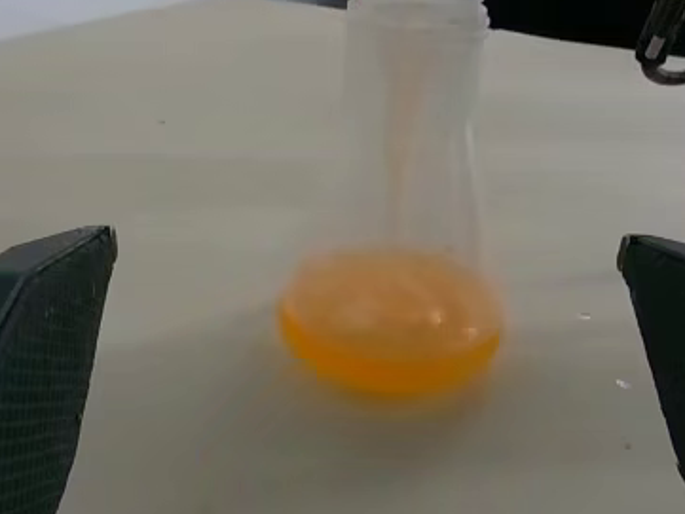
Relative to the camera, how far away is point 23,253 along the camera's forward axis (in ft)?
0.265

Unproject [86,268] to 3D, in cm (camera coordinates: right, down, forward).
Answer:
(-3.1, 0.1, 8.9)

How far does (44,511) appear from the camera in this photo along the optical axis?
7.7cm

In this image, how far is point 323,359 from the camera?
0.876ft

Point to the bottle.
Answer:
(405, 160)

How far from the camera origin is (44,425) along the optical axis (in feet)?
0.250

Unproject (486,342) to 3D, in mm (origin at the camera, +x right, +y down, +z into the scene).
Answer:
(52, 31, 275)

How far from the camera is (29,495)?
7.3cm

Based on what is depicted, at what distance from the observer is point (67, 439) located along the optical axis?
83 millimetres

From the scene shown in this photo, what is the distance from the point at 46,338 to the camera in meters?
0.076

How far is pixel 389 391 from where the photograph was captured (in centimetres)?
26.0
